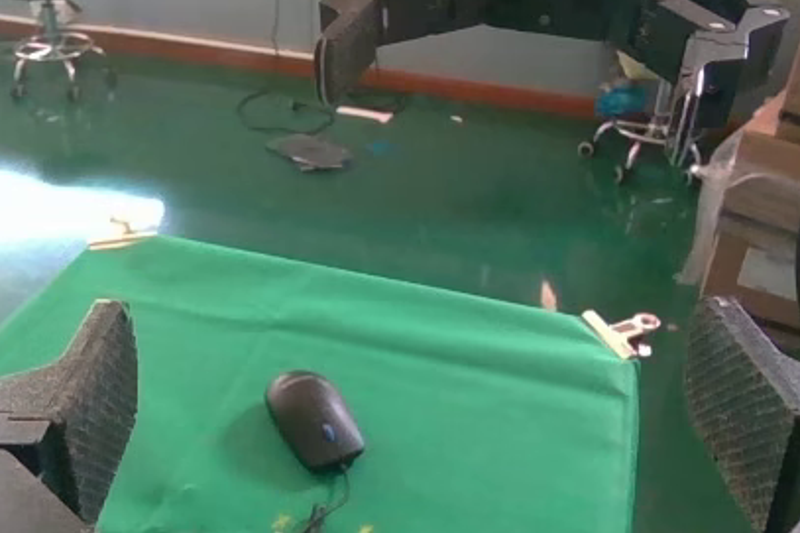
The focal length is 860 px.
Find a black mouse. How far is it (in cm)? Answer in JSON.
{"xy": [315, 417], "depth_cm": 67.5}
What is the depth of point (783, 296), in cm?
197.5
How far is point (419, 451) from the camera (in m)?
0.693
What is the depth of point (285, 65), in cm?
354.7
